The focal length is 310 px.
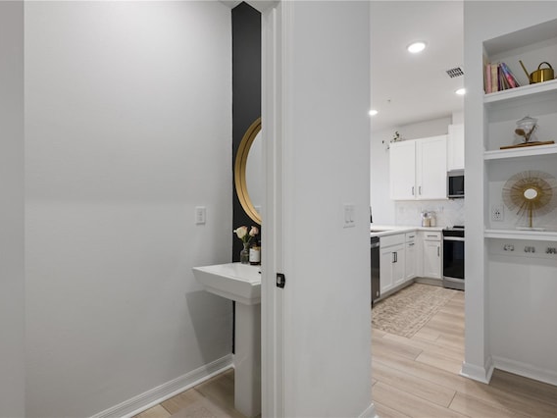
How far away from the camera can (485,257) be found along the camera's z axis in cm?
225

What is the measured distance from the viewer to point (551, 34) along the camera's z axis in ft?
6.82

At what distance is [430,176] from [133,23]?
4696 millimetres

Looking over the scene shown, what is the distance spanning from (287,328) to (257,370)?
2.59ft

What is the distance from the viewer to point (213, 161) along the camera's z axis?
237cm

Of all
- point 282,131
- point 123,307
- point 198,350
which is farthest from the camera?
point 198,350

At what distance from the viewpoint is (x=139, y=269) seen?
1.98m

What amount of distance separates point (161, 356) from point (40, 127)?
5.06ft

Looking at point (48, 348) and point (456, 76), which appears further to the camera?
point (456, 76)

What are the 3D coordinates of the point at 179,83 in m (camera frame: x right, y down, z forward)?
(-0.69, -0.88, 2.18)

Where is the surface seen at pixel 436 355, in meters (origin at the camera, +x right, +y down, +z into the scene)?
(1.34, 1.24, 2.55)

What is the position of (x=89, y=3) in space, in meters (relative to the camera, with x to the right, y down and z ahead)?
(-1.06, -1.16, 1.76)

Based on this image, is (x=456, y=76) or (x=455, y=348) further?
(x=456, y=76)

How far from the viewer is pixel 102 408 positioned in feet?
5.93

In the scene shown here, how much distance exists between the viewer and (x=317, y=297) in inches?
55.6

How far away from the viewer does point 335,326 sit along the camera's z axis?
4.98ft

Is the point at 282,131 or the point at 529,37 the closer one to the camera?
the point at 282,131

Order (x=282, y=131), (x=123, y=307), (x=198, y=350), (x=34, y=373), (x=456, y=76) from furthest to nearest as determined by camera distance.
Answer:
1. (x=456, y=76)
2. (x=198, y=350)
3. (x=123, y=307)
4. (x=34, y=373)
5. (x=282, y=131)

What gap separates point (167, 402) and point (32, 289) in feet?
3.59

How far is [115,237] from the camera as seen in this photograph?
1.87 meters

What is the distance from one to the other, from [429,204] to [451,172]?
853mm

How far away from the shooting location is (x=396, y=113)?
16.7 ft

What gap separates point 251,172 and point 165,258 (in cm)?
90
